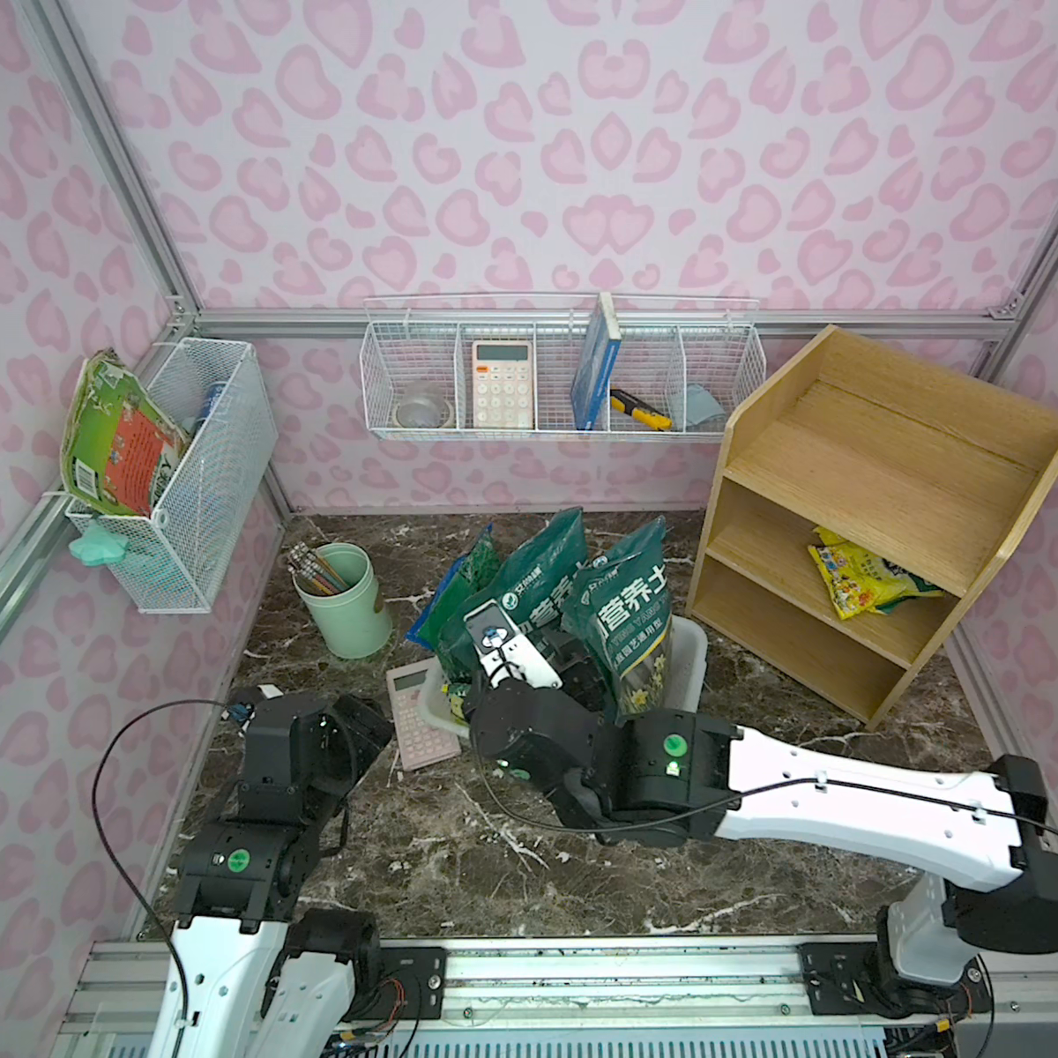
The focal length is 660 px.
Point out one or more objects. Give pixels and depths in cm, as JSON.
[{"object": "yellow fertilizer packet", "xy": [859, 581], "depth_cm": 86.4}, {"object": "mint green pen cup", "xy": [353, 622], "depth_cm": 98.0}, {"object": "wooden shelf unit", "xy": [865, 498], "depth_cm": 79.5}, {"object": "coloured pencils in cup", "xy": [316, 576], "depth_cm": 93.3}]
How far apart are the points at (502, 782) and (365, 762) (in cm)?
29.2
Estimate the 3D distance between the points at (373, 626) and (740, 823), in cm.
69.9
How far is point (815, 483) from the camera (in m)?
0.813
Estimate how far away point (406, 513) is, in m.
1.239
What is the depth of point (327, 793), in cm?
58.0
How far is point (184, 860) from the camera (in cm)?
48.8
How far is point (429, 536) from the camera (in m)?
1.200
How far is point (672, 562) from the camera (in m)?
1.157
